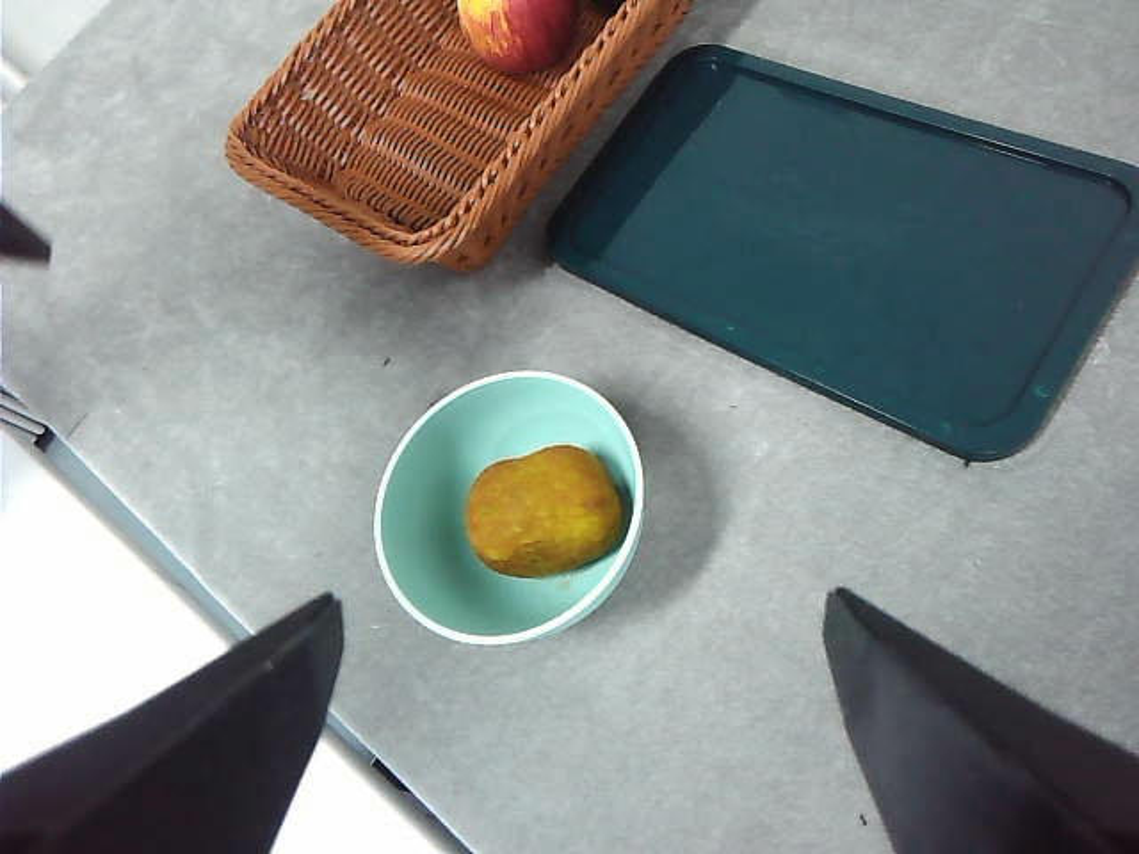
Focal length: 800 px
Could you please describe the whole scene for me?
A grey surface holds a pale green bowl with a lumpy yellowish-brown object inside, a flat dark teal tray and a brown woven basket. The basket contains a round red and yellow fruit. Two dark gripper fingers reach in from the lower corners of the view.
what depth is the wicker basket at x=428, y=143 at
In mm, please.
499 millimeters
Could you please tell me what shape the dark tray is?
A rectangle with rounded corners
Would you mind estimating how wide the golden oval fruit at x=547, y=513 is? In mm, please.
68 millimeters
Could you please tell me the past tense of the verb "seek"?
Sought
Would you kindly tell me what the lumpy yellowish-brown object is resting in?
It is resting in the mint-green bowl.
